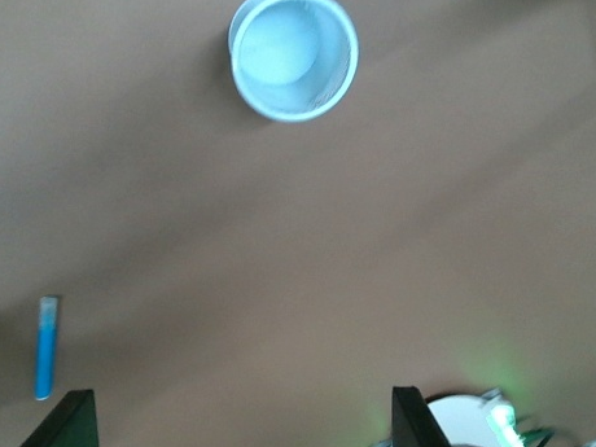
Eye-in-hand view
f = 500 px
Seen from the camera, the blue marker @ x=48, y=306 lies at a depth of 514 mm.
For alignment with the blue marker @ x=48, y=306, the direction of travel is left.
